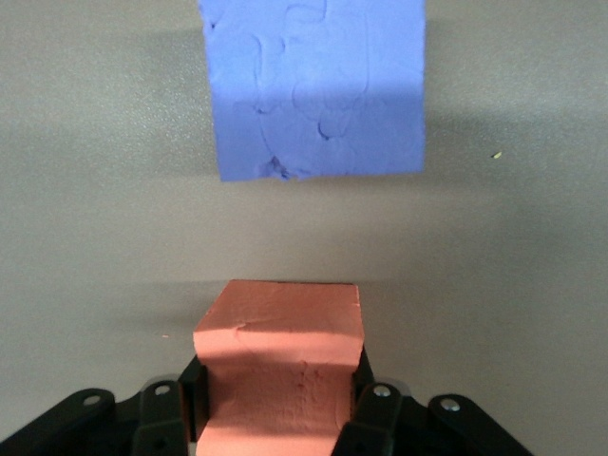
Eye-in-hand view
The front-to-back separation from the purple-blue cube at 313,90 back to the orange block at 280,347 is 29 mm.
A straight line from point 191,51 to the purple-blue cube at 313,90 would be 78 mm long.
The distance from the camera to point 294,310 is 151 mm.
